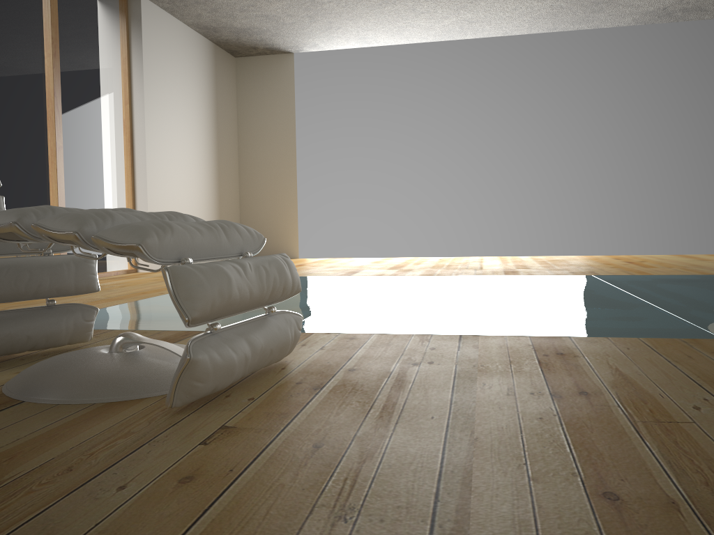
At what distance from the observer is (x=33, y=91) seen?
4.33 m

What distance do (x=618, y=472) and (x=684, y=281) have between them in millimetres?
3199

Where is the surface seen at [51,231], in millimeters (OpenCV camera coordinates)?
(-648, -37, 1310)

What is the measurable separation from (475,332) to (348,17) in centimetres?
480

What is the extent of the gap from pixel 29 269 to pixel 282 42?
5.66 m

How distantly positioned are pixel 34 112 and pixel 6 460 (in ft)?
13.0

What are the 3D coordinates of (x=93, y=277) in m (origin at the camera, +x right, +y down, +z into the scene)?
(-0.83, 0.09, 1.96)

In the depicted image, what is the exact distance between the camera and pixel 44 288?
1.82m

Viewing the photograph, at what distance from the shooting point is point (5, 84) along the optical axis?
161 inches

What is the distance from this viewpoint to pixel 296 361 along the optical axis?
1713mm

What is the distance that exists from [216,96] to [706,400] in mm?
6451

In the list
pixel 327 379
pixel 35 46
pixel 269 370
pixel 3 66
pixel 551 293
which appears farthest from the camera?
pixel 35 46

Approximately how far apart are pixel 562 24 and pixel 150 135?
4.33 meters

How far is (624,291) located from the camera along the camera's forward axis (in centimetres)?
325

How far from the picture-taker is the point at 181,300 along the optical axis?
4.02 feet

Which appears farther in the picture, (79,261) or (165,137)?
(165,137)

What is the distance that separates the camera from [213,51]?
6889 millimetres

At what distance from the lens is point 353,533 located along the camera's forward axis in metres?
0.75

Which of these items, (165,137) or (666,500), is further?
(165,137)

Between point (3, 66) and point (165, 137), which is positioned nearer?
point (3, 66)

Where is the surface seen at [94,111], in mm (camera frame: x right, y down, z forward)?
(-2127, -1118, 5008)

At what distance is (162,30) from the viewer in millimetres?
5799

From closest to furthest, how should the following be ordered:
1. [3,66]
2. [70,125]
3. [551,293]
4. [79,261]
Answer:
[79,261] < [551,293] < [3,66] < [70,125]
